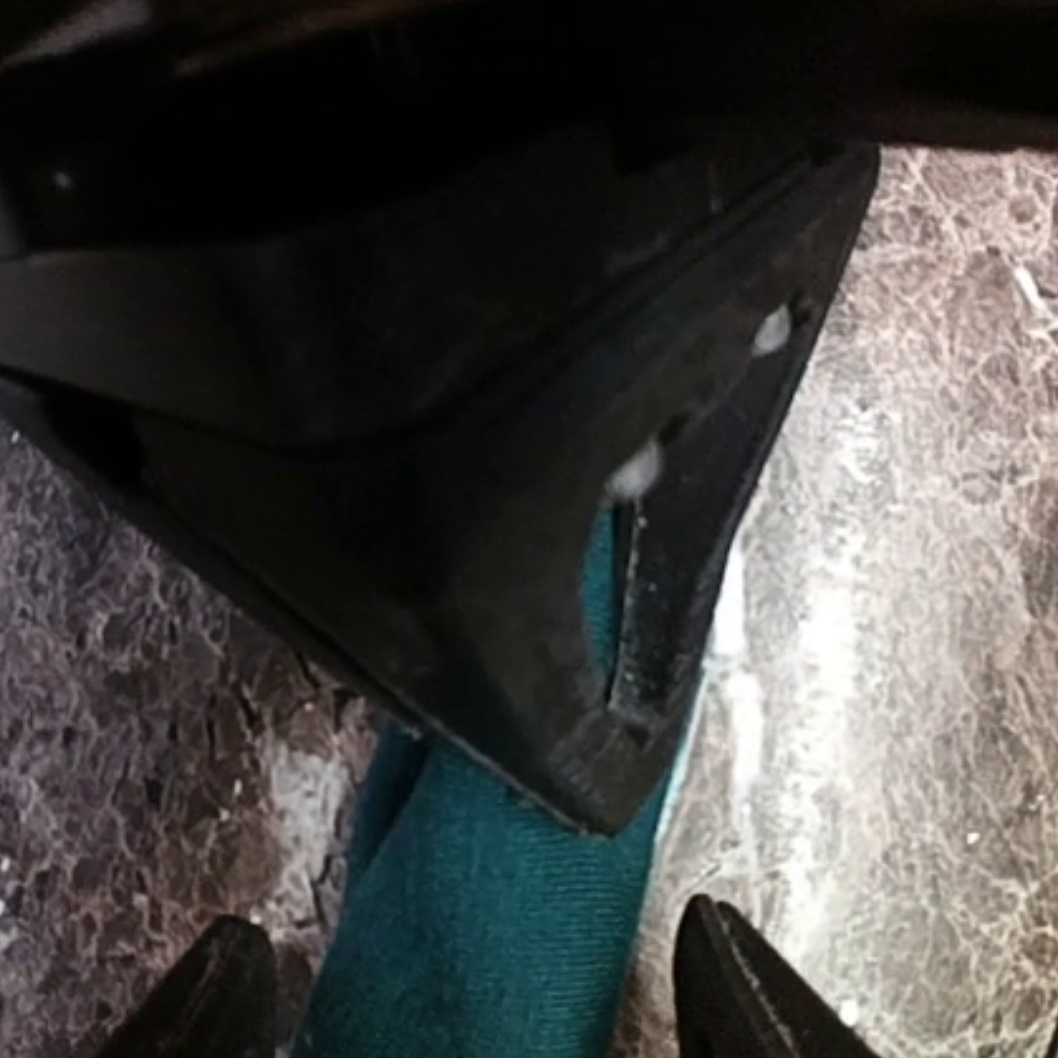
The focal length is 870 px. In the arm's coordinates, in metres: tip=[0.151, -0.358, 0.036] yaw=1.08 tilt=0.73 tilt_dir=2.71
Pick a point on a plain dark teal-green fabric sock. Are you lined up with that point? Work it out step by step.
Plain dark teal-green fabric sock: pixel (473, 968)
Spot straight below the gripper: (475, 945)
Offset right in the picture ~ 0.000 m
Offset up in the picture ~ -0.002 m
Picture right, in the arm's axes = (cos(yaw), sin(yaw)) = (cos(1.08), sin(1.08)) = (0.471, 0.882)
Picture up, in the arm's axes = (-sin(yaw), cos(yaw)) = (-0.882, 0.471)
Move = offset right * picture right + offset up * picture up = 0.000 * (0.471, 0.882) + (-0.002) * (-0.882, 0.471) = (0.002, -0.001) m
New position = tip + move = (0.151, -0.358) + (0.002, -0.001) = (0.153, -0.359) m
Distance to move = sqrt(0.002**2 + (-0.001)**2) = 0.002 m
Lined up (within 0.02 m)? 0.002 < 0.02, so yes
